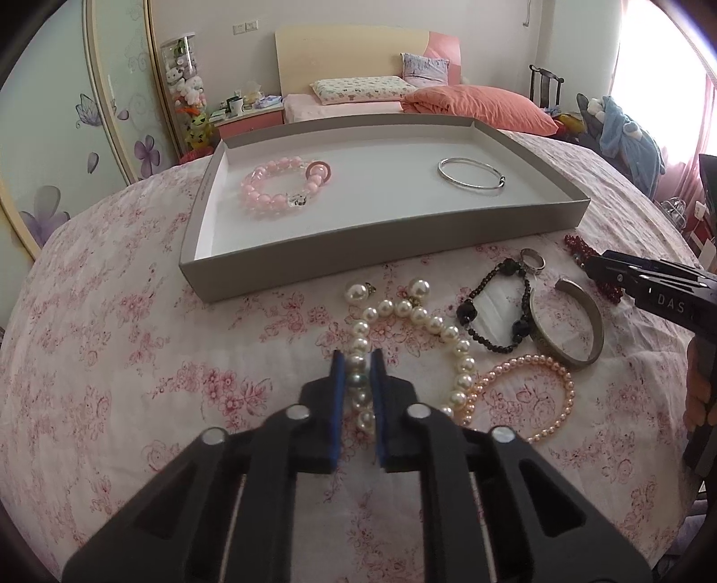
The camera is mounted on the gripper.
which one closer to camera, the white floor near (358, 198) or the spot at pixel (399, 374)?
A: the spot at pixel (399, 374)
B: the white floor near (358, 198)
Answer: A
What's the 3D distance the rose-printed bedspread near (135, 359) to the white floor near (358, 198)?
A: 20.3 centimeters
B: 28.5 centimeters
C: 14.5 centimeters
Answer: A
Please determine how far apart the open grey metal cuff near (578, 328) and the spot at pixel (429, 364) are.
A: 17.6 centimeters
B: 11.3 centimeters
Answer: B
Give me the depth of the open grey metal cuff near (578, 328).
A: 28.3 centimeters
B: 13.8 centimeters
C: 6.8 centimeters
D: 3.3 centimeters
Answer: B
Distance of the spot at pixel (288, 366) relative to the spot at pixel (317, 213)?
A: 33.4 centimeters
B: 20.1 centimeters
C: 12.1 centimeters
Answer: C
